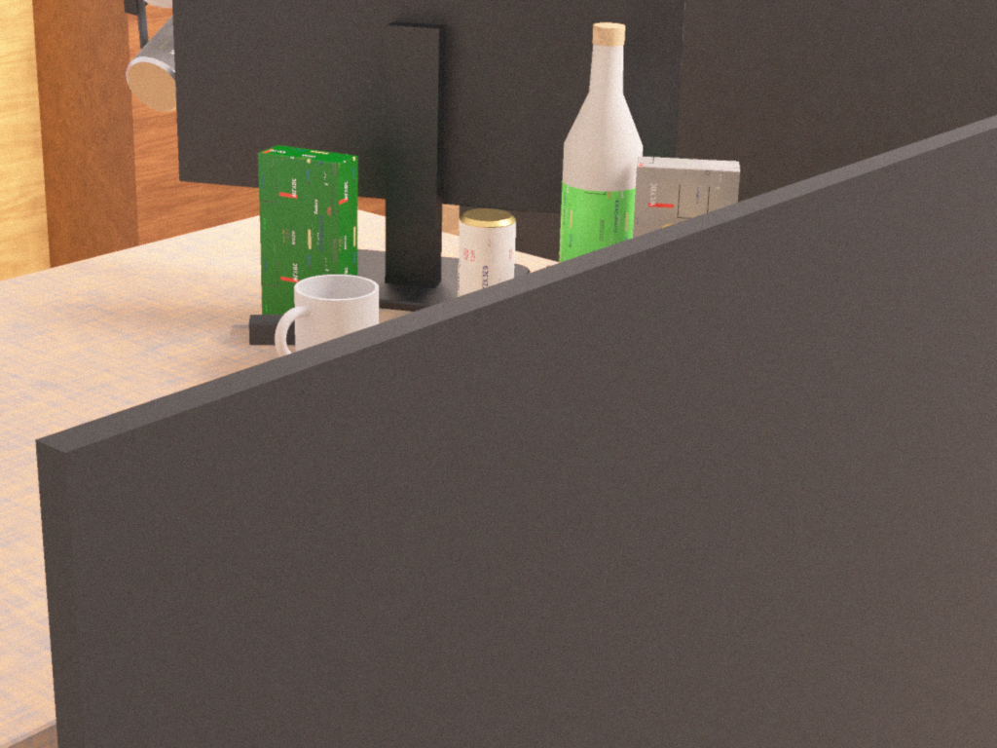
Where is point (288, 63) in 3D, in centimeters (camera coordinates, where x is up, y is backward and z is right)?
(32.1, -178.0, -21.7)

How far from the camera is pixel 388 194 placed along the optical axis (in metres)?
1.775

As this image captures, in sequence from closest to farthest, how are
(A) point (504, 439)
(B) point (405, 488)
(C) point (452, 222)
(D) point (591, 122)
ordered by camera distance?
(B) point (405, 488) → (A) point (504, 439) → (D) point (591, 122) → (C) point (452, 222)

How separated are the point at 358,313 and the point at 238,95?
37.4cm

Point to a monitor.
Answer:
(415,104)

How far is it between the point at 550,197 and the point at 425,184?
0.129 metres

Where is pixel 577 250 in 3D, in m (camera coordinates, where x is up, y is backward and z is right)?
(0.120, -1.666, 0.077)

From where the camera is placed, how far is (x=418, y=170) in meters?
1.759

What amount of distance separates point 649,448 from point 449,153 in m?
0.784

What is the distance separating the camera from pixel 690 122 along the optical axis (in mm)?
2106

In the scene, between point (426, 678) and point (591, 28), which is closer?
point (426, 678)

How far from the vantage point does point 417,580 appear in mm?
903

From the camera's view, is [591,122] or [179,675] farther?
[591,122]

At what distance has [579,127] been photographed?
1639mm

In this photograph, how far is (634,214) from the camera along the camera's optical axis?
1616 mm

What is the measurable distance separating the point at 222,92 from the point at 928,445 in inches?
33.13

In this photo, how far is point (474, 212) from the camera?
5.295 ft

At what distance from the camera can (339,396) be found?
82.0 centimetres
